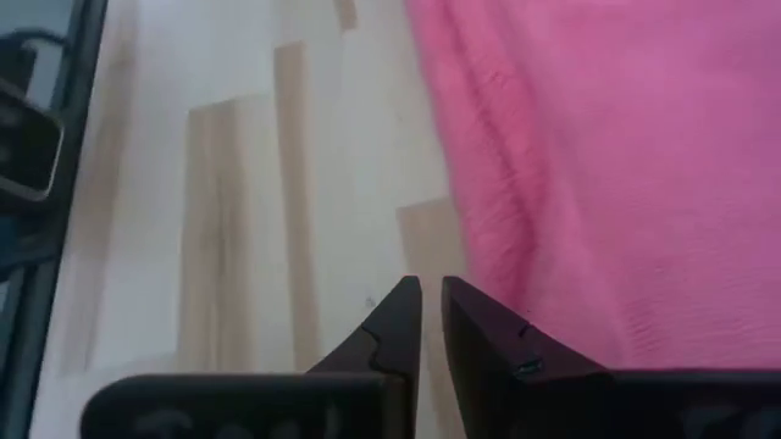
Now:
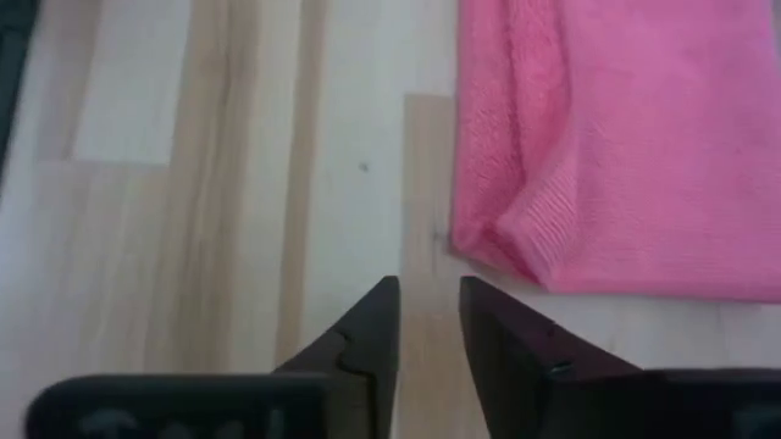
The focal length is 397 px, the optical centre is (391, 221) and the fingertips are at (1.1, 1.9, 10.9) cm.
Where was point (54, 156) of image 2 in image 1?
[76, 369]
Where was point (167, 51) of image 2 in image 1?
[168, 239]
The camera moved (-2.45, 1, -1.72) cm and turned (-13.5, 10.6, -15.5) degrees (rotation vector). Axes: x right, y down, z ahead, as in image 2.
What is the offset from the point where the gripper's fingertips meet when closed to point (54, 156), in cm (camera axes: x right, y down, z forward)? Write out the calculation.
Match in image 1: (76, 369)
Lens distortion: small
With the camera's turn undone = (76, 369) rotated by (13.5, -10.6, 15.5) degrees = (-71, 177)
Shift in x = -71 - 54 = -125 px
Pixels from centre = -71 - 391 = -462 px
Depth = (focal length · move right - pixels from centre · move ahead) / shift = (397 · (-2.45) - (-462) · (-1.72)) / (-125) = (-972.65 - 794.64) / (-125) = -1767.29 / (-125) = 14.1 cm
Right of the camera ≈ -12.1 cm
Down from the camera ≈ -2.4 cm
Offset = (right, down, depth) - fingertips = (-12.1, -2.4, 14.1) - (1.1, 1.9, 10.9) = (-13.2, -4.3, 3.2) cm
If I closed now, would that point be between the fingertips? no
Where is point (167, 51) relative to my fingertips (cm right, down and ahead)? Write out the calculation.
Match in image 1: (168, 239)
Lens distortion: small
With the camera's turn undone = (168, 239) rotated by (13.5, -10.6, 15.5) degrees = (66, 58)
Shift in x = 66 - 167 = -101 px
Pixels from centre = 66 - 391 = -325 px
Depth = (focal length · move right - pixels from centre · move ahead) / shift = (397 · (-2.45) - (-325) · (-1.72)) / (-101) = (-972.65 - 559) / (-101) = -1531.65 / (-101) = 15.2 cm
Right of the camera = (x - centre x) · depth / focal length = (167 - 391) · 15.2 / 397 = -8.6 cm
Down from the camera = (y - centre y) · depth / focal length = (51 - 221) · 15.2 / 397 = -6.5 cm
Offset = (right, down, depth) - fingertips = (-8.6, -6.5, 15.2) - (1.1, 1.9, 10.9) = (-9.7, -8.4, 4.3) cm
If I closed now, would that point be between the fingertips? no
